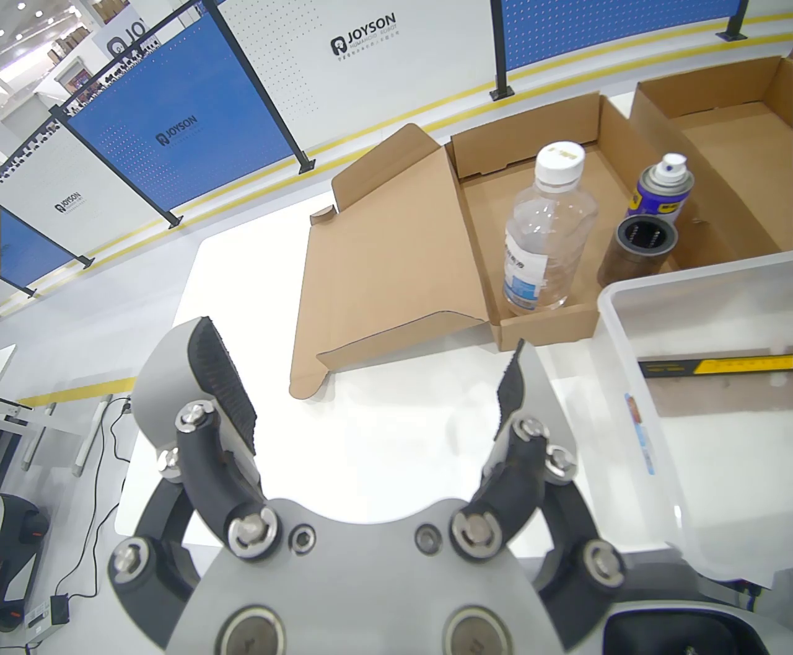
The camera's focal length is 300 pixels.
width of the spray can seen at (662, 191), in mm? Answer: Around 46mm, I'd say.
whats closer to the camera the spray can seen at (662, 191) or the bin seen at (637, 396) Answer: The bin, it seems.
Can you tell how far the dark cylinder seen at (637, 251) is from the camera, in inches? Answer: It's roughly 10.1in from the lens.
